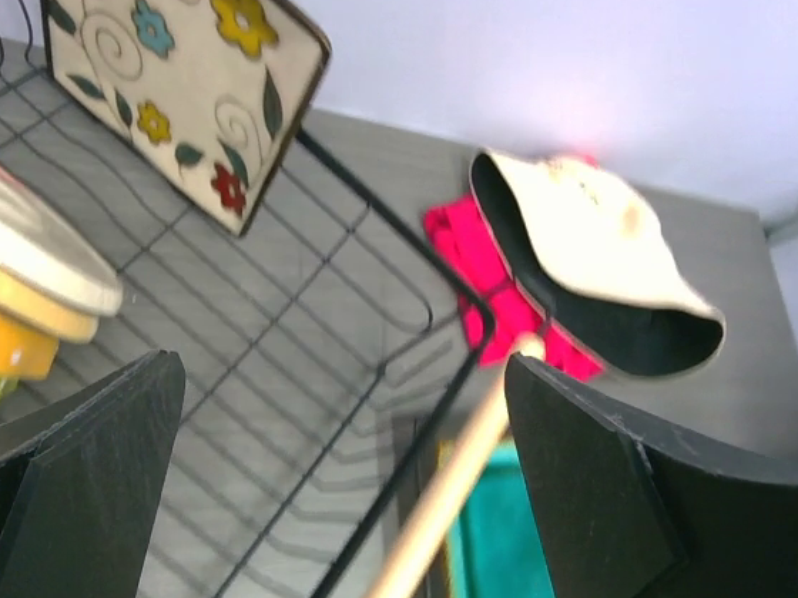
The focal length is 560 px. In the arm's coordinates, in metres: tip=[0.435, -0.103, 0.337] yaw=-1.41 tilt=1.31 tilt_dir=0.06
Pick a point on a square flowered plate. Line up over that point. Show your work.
Square flowered plate: pixel (178, 49)
Where the gripper would land: (201, 481)
Offset right in the picture ~ -0.059 m
Offset up in the picture ~ 0.257 m
Picture right, in the arm's axes = (cos(yaw), sin(yaw)) = (cos(-1.41), sin(-1.41)) = (0.160, -0.987)
Picture up, in the arm's axes = (-sin(yaw), cos(yaw)) = (0.987, 0.160)
Move = offset right * picture right + offset up * picture up = -0.059 * (0.160, -0.987) + 0.257 * (0.987, 0.160) = (0.244, 0.099) m
Goal = tip + move = (0.435, -0.103) + (0.244, 0.099) = (0.679, -0.004) m
Distance to move = sqrt(0.244**2 + 0.099**2) = 0.263 m
Lined up before the move (within 0.02 m)? 0.263 >= 0.02, so no
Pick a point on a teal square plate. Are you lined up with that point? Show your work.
Teal square plate: pixel (499, 583)
Where the gripper would land: (201, 481)
Offset right in the picture ~ 0.241 m
Offset up in the picture ~ -0.075 m
Picture right, in the arm's axes = (cos(yaw), sin(yaw)) = (cos(-1.41), sin(-1.41)) = (0.160, -0.987)
Picture up, in the arm's axes = (-sin(yaw), cos(yaw)) = (0.987, 0.160)
Move = offset right * picture right + offset up * picture up = 0.241 * (0.160, -0.987) + (-0.075) * (0.987, 0.160) = (-0.035, -0.250) m
Goal = tip + move = (0.435, -0.103) + (-0.035, -0.250) = (0.400, -0.353) m
Distance to move = sqrt((-0.035)**2 + (-0.250)**2) = 0.252 m
Lined up (within 0.02 m)? 0.252 >= 0.02, so no
